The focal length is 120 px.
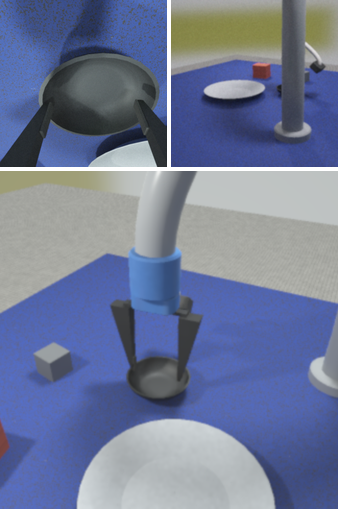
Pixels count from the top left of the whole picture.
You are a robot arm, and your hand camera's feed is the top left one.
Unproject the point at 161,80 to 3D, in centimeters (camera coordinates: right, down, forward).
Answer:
(8.2, -0.3, 12.4)

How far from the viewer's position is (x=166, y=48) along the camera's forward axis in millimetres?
102

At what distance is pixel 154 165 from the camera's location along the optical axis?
0.270 meters

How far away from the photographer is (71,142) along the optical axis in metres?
0.210

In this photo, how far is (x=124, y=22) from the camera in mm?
91

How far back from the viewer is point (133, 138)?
202mm

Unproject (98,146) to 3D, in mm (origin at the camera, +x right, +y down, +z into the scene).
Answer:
(26, 113, 220)

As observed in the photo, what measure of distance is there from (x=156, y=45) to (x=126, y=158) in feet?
0.775

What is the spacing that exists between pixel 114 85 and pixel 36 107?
0.321ft

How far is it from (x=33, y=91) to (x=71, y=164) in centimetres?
21.9

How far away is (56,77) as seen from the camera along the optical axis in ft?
0.341

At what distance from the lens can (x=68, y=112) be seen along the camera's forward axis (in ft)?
0.454

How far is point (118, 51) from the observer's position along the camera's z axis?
0.346 ft

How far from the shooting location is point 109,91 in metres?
0.130

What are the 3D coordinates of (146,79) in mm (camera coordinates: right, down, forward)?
(52, -3, 99)
